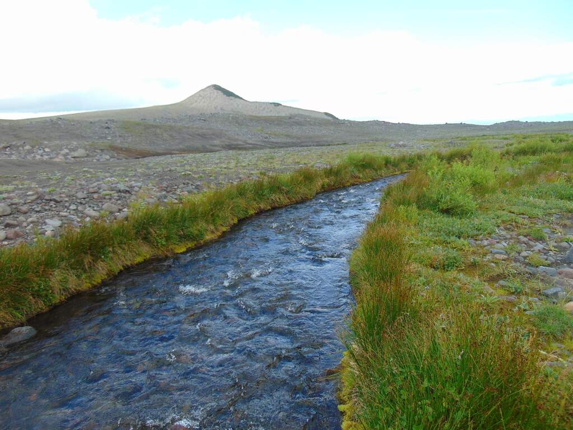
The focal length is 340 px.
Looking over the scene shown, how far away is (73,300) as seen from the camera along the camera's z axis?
666cm

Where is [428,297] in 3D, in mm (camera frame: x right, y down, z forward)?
(1915, 1103, 4535)

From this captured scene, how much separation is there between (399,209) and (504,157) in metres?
16.3

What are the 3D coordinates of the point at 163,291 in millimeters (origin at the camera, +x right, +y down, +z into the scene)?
(-2561, 1593, 7031)

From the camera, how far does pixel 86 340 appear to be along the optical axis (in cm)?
549

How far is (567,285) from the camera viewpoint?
16.2ft

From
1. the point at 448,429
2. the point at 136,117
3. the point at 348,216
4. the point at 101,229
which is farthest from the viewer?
the point at 136,117

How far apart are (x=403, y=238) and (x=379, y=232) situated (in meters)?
0.64

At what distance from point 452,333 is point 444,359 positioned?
0.24 metres

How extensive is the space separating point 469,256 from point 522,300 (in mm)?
1908

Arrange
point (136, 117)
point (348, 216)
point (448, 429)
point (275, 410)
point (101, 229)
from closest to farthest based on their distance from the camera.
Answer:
point (448, 429) → point (275, 410) → point (101, 229) → point (348, 216) → point (136, 117)

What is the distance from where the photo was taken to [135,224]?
8.59m

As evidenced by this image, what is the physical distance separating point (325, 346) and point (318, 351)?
0.16 meters

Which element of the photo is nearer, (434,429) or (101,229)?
(434,429)

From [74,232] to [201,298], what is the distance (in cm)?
334

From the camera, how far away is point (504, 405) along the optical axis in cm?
237

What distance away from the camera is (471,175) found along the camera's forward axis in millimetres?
12062

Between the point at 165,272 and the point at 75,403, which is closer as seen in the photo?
the point at 75,403

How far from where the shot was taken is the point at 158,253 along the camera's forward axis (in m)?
8.75

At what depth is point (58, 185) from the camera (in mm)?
11812

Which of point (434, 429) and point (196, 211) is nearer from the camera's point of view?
point (434, 429)

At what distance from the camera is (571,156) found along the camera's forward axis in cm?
1742

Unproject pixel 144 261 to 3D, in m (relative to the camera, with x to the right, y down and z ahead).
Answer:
(-3.56, 1.17, 8.44)
